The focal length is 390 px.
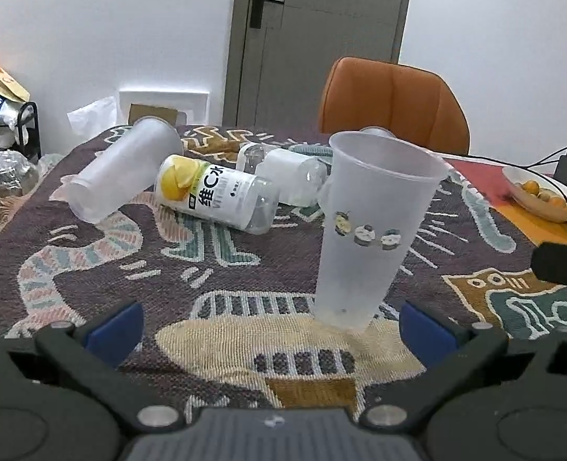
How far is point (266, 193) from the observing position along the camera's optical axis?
0.402 metres

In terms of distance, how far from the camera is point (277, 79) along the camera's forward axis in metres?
1.805

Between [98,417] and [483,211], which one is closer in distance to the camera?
[98,417]

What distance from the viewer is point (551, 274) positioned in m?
0.143

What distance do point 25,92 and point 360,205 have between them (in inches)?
75.59

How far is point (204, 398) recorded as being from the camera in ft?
0.782

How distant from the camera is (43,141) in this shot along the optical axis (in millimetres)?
1720

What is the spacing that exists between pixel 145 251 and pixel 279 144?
0.377 metres

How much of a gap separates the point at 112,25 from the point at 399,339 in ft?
5.996

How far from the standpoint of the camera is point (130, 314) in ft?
0.396

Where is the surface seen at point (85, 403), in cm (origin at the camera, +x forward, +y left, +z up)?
(5.8, 3.5, -3.1)

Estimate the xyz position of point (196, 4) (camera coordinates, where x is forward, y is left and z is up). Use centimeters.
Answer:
(154.8, 39.8, 103.4)

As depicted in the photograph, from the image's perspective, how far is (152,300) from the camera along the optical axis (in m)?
0.311

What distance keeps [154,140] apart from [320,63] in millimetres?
1576

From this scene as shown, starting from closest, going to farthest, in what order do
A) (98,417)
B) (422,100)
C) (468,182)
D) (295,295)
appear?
1. (98,417)
2. (295,295)
3. (468,182)
4. (422,100)

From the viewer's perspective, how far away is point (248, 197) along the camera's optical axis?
389mm

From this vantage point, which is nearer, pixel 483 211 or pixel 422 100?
pixel 483 211

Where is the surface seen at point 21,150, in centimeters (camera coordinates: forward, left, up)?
(153.0, 125.4, 36.8)

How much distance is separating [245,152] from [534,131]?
1.023m

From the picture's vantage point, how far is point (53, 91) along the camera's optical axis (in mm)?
1609

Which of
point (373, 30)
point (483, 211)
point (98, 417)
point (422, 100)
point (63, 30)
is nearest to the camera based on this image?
point (98, 417)

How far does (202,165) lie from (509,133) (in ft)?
3.780
